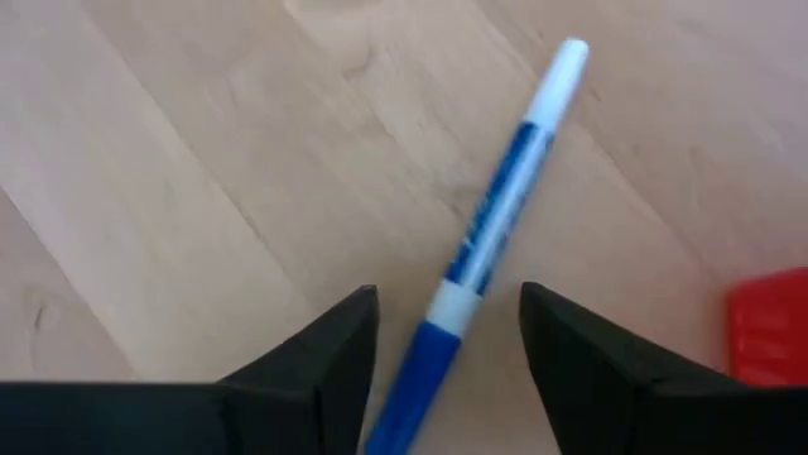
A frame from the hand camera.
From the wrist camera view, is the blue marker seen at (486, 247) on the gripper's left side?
No.
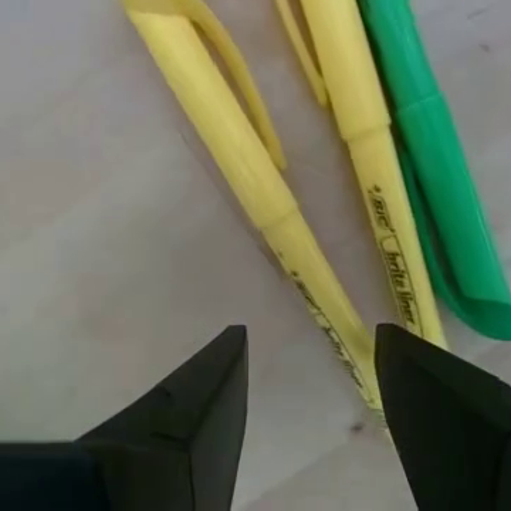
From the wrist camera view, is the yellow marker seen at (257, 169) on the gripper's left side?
Yes.
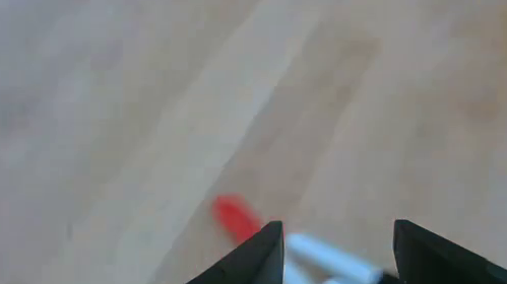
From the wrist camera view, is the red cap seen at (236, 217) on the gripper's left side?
Yes.
